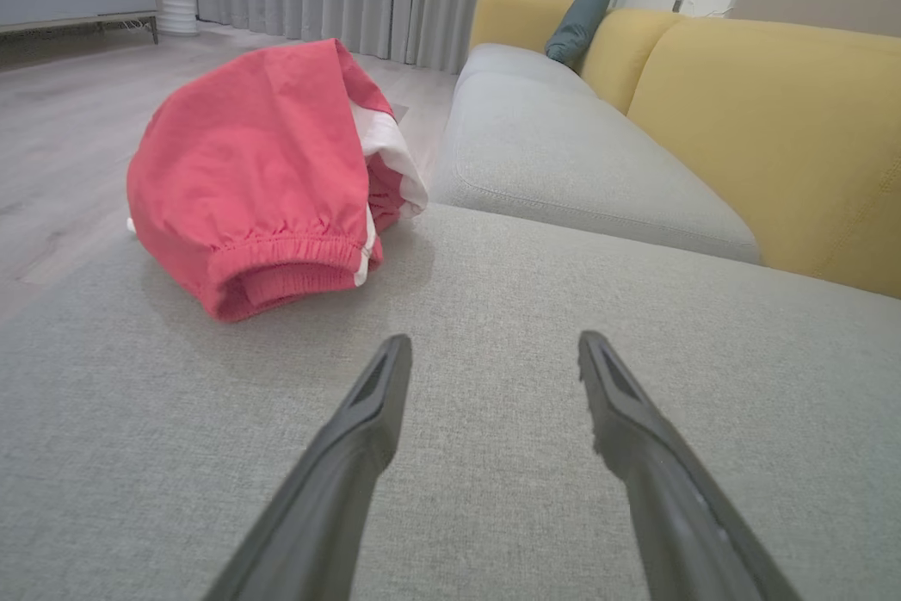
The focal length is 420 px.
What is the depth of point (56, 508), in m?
0.160
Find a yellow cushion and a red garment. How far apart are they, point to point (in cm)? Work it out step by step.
Yellow cushion: pixel (860, 137), depth ≈ 60.4 cm
Red garment: pixel (275, 177), depth ≈ 24.0 cm
Gap across the image ≈ 69.9 cm
Depth gap = 60.4 - 24.0 = 36.4 cm
Straight-line distance = √(gap across the image² + depth gap²) = √(69.9² + 36.4²) = 78.8 cm
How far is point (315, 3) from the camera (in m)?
3.117
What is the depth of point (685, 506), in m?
0.062
